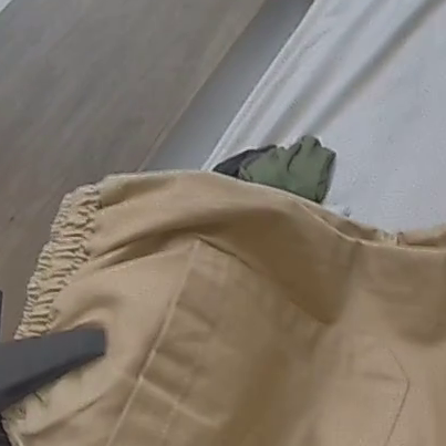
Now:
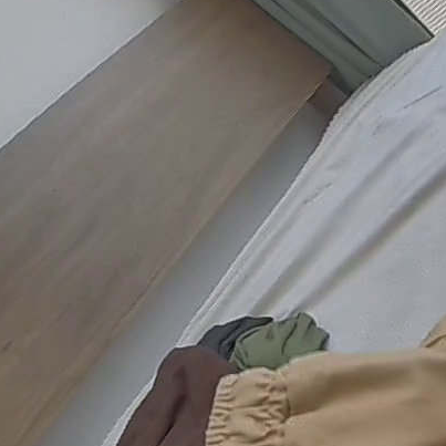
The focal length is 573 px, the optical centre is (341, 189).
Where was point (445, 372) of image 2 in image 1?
moved
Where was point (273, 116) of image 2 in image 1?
out of view
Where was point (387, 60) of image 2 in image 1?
out of view
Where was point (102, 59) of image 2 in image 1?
out of view
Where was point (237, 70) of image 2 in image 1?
out of view
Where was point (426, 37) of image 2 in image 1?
out of view
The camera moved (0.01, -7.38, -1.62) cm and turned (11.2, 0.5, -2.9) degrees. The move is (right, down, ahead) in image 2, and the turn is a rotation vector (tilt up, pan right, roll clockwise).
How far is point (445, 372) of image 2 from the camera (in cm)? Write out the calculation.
In image 1: it moved, so can't triangulate
Estimated depth ≈ 16.7 cm
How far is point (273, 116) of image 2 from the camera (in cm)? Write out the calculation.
In image 1: out of view, so can't triangulate
Estimated depth ≈ 132.5 cm
